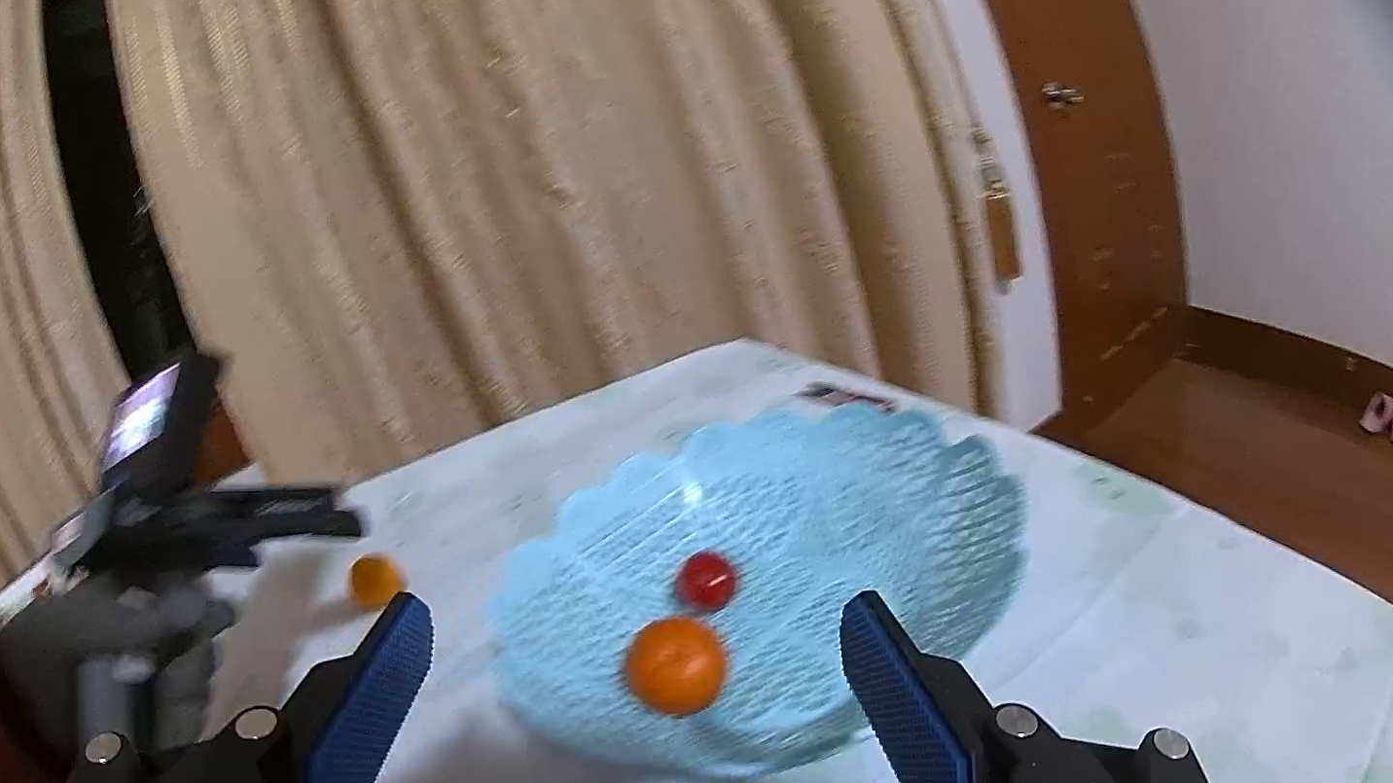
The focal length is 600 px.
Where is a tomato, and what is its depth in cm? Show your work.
Position in the image: (704, 584)
Opposite edges: (679, 571), (735, 590)
Size in the image = √((735 - 679)² + (590 - 571)²) = 59 px
Actual size ≈ 2.7 cm
Distance = focal length · actual size / size in the image = 600 · 2.7 / 59 = 27.5 cm
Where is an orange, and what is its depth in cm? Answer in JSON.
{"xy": [677, 662], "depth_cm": 20.7}
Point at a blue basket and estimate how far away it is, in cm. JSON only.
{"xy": [856, 500], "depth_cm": 28.0}
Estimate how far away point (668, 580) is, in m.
0.293
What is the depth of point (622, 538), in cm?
30.1
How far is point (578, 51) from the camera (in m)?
0.718
